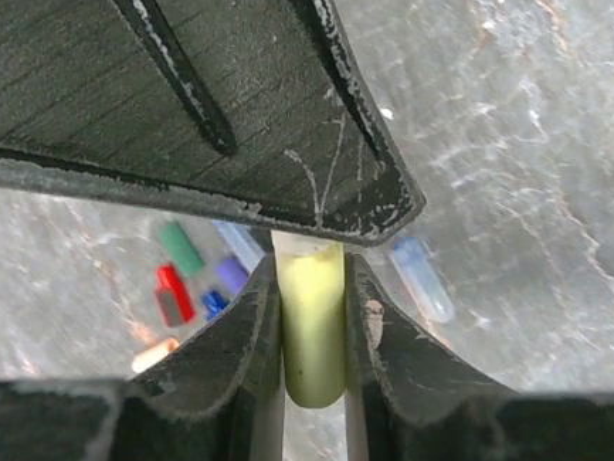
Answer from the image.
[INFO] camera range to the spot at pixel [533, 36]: 248 millimeters
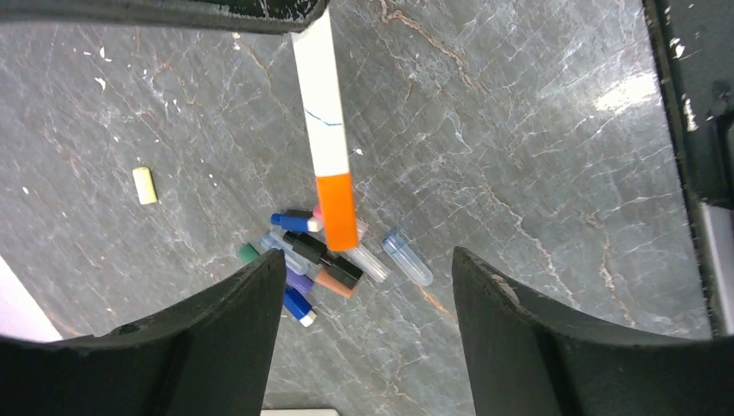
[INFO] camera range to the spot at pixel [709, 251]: 196 millimeters
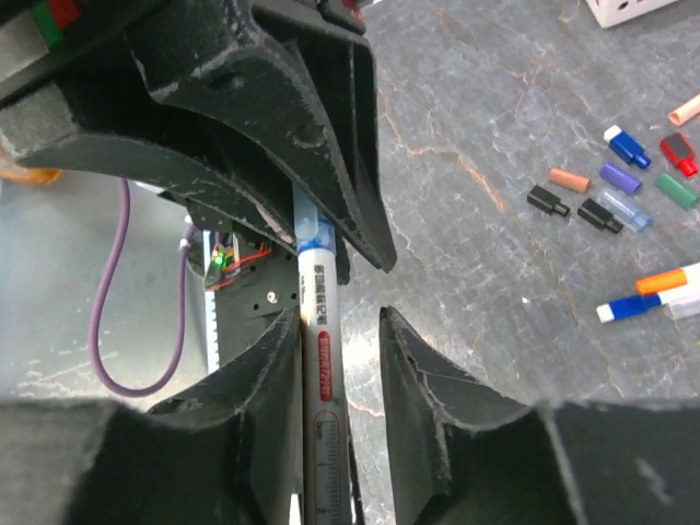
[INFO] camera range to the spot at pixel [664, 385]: 322 millimeters
